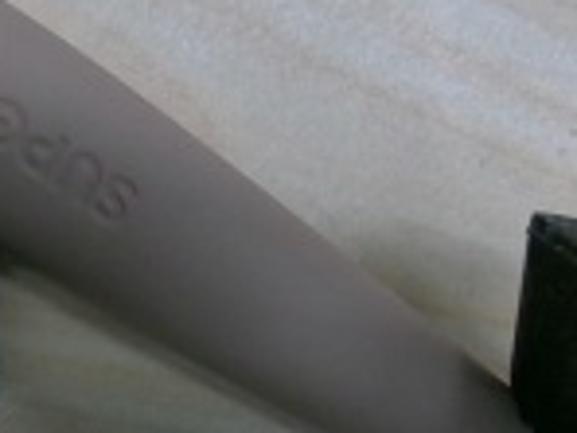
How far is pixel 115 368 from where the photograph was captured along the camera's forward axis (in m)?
0.113

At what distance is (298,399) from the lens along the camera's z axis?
110 mm

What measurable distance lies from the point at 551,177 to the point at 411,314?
0.039 metres

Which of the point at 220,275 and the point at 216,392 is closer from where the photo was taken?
the point at 220,275

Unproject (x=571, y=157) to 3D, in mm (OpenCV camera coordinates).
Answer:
(40, -8, 127)

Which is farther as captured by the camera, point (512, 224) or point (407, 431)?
point (512, 224)

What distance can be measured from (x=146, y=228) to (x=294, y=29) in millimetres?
40

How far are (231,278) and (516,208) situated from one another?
52mm

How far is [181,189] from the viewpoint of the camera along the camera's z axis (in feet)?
0.281

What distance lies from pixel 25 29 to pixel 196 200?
0.081 ft

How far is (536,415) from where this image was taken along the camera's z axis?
99mm

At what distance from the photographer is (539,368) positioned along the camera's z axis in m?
0.097

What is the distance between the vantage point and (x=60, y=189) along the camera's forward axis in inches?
3.27

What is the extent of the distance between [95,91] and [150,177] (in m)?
0.010

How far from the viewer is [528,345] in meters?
0.099

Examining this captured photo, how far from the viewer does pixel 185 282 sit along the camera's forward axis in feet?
0.300

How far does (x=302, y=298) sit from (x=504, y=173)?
4.4 cm

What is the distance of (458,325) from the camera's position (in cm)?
12.6

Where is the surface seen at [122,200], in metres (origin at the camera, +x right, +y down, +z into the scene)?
(-0.017, -0.002, 0.085)

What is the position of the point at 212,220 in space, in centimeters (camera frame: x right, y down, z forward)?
(-0.8, 0.0, 8.7)
